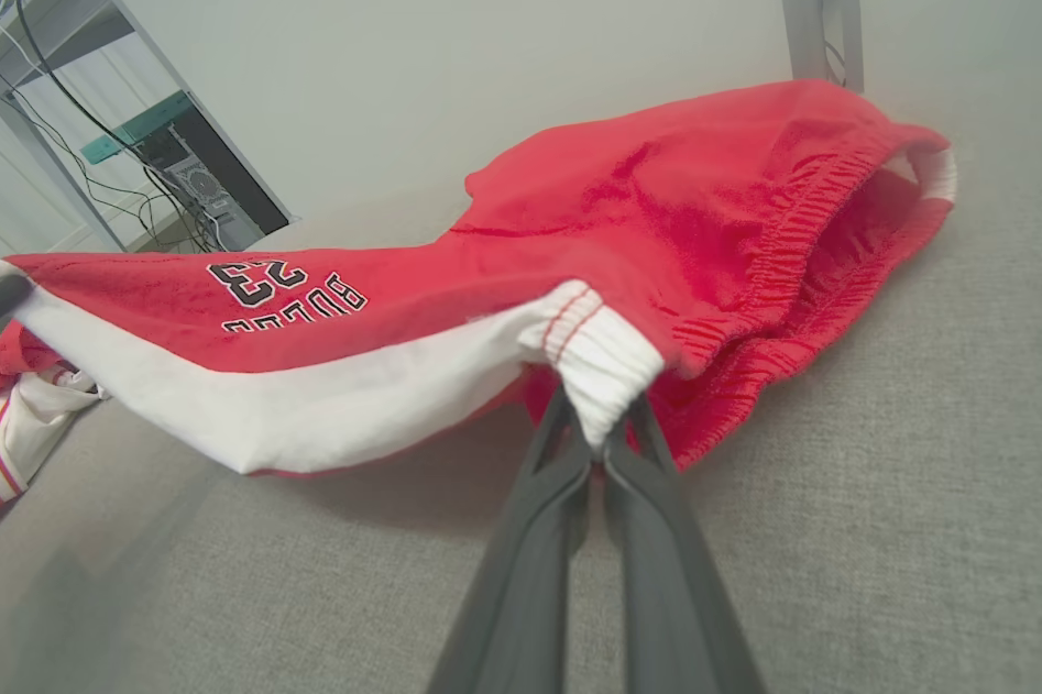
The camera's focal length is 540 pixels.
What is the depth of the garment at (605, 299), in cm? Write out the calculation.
True size: about 29.1 cm
Endpoints: (125, 403), (935, 229)
Apparent size = sqrt((935 - 125)^2 + (403 - 229)^2) = 828 px
Depth = focal length * true size / apparent size = 540 * 29.1 / 828 = 19.0 cm
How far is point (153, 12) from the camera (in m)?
0.844
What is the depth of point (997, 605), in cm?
11.5
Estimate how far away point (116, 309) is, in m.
0.211
